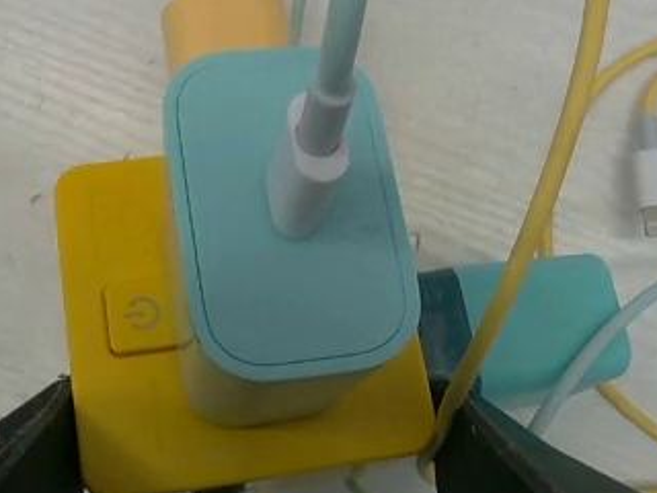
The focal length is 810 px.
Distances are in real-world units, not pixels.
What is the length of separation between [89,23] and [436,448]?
147 mm

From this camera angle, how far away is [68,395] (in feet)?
0.430

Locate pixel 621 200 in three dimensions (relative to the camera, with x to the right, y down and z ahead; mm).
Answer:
(72, -11, 206)

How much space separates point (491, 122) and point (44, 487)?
0.471ft

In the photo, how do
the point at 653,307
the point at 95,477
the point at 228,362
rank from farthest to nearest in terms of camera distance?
the point at 653,307 → the point at 95,477 → the point at 228,362

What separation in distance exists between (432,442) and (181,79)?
72 mm

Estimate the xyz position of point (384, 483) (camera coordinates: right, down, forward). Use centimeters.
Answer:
(1.4, 6.1, 20.6)

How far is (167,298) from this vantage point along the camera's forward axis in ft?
0.430

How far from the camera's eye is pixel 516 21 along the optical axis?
210 millimetres

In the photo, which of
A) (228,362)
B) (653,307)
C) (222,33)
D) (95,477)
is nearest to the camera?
(228,362)

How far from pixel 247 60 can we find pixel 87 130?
0.126m

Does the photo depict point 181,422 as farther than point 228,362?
Yes

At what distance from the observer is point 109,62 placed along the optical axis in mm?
215

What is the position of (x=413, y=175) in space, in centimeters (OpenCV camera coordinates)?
(2.1, -1.8, 20.9)

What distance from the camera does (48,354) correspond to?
21.2cm

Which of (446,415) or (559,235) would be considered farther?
(559,235)

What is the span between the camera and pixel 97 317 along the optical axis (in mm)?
131

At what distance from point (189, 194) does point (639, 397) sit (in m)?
0.150

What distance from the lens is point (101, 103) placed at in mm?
214

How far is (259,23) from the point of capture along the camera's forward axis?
0.166 m

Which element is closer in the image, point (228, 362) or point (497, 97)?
point (228, 362)

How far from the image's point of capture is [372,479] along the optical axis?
206 mm

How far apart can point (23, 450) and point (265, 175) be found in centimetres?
4.9
